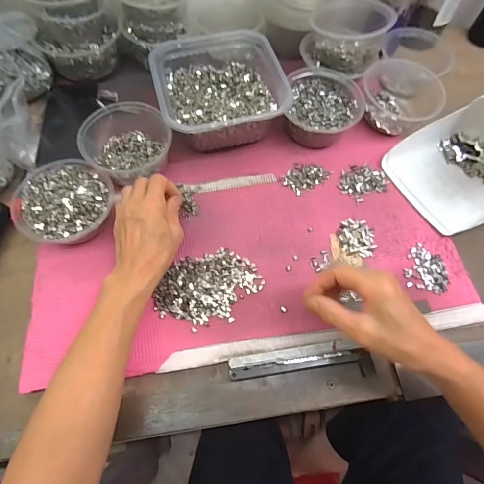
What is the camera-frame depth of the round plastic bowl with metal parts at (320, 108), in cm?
48.6
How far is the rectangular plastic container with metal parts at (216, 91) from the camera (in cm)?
49.1
